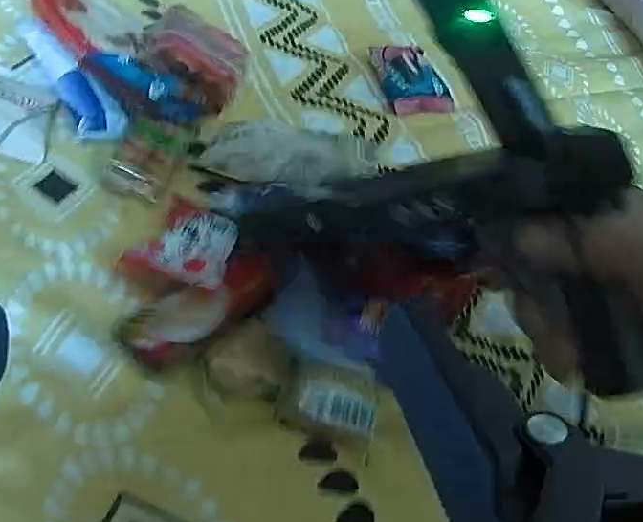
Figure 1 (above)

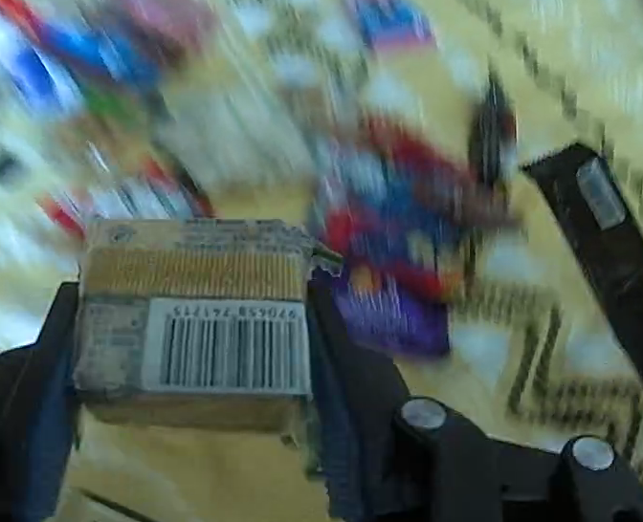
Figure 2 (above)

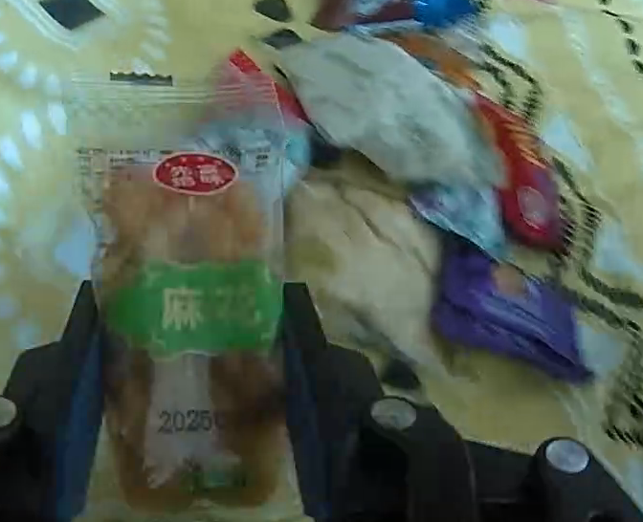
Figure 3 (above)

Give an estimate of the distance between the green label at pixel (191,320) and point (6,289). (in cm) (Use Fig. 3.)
7.2 cm

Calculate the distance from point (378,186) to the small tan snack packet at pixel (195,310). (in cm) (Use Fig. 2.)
22.8 cm

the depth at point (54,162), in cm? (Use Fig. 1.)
30.0 cm

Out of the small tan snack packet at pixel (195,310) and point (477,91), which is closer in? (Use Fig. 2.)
the small tan snack packet at pixel (195,310)

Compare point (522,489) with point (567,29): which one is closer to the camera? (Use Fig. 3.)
point (522,489)

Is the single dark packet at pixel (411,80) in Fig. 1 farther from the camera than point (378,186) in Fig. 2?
yes

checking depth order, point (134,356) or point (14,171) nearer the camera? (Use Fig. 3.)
point (134,356)

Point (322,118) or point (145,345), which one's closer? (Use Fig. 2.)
point (145,345)

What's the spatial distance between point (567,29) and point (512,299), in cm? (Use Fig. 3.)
25.2 cm

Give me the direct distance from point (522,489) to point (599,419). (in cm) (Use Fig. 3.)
17.4 cm

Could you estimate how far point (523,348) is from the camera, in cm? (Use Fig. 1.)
35.5 cm

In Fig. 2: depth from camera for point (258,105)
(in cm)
33.8 cm

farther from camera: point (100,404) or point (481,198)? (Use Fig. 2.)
point (481,198)

